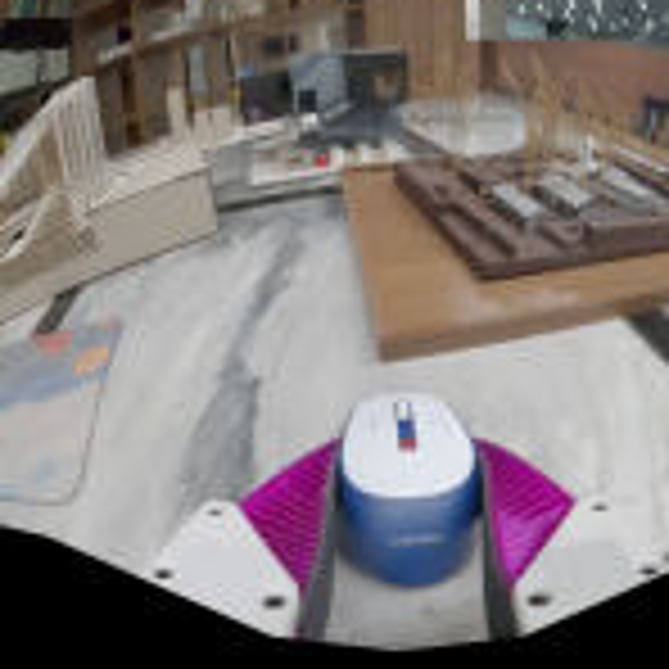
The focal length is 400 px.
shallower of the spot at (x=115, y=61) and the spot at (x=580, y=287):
spot at (x=580, y=287)
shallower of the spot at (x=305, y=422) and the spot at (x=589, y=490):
spot at (x=589, y=490)
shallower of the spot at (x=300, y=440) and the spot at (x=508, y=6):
spot at (x=300, y=440)
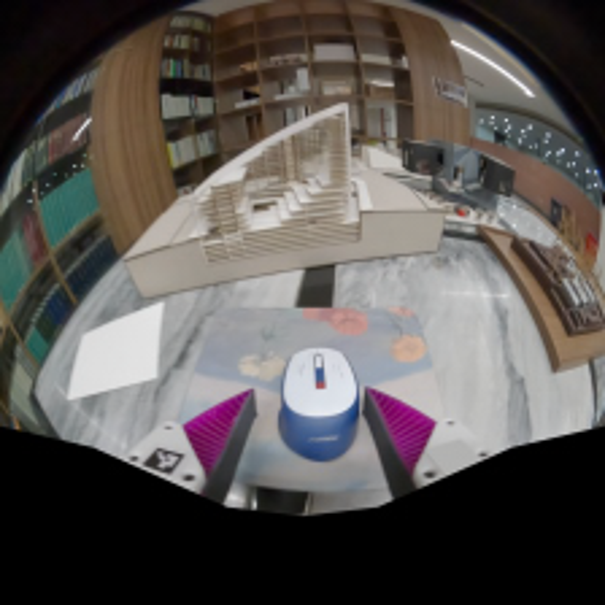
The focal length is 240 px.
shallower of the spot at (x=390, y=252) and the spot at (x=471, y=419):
spot at (x=471, y=419)
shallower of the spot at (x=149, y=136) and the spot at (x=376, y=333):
spot at (x=376, y=333)
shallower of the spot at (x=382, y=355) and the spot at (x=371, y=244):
spot at (x=382, y=355)
